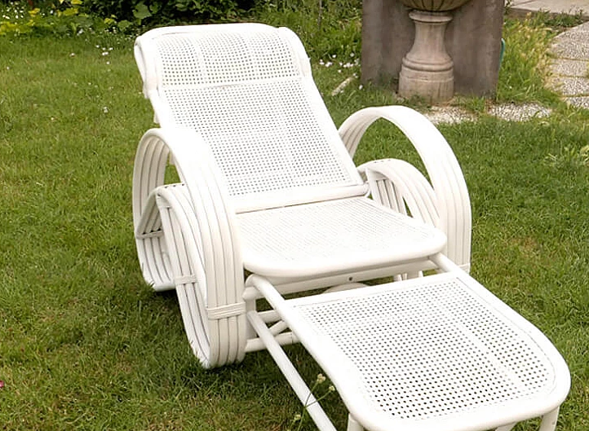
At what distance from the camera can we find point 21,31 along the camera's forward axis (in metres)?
6.20

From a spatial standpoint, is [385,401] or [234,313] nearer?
[385,401]

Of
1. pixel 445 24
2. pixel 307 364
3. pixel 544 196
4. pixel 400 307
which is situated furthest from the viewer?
pixel 445 24

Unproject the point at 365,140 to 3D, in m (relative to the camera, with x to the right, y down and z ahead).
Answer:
(0.36, -0.38, 4.19)

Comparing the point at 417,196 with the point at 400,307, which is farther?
the point at 417,196

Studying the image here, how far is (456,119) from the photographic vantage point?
4656 millimetres

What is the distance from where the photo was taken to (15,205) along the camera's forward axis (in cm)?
352

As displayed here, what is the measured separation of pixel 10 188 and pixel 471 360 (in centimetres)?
251

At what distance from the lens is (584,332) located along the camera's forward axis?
258 cm

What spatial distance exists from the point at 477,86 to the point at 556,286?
243cm

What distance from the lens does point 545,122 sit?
4370 mm

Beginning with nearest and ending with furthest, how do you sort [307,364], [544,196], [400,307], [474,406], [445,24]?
[474,406] < [400,307] < [307,364] < [544,196] < [445,24]

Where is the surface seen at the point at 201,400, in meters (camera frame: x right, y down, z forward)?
(-0.26, 0.52, 2.33)

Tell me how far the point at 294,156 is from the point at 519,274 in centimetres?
92

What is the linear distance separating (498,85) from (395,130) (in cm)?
113

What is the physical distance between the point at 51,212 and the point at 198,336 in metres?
1.24

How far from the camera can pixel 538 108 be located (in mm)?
4795

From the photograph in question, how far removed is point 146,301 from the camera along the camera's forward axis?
2863 millimetres

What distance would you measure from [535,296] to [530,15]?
4819 millimetres

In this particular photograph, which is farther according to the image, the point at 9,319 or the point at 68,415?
the point at 9,319

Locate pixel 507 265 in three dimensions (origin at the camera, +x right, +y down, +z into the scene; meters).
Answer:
(0.79, 0.18, 3.02)

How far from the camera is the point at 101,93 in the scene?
16.4ft

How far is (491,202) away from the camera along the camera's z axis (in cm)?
352
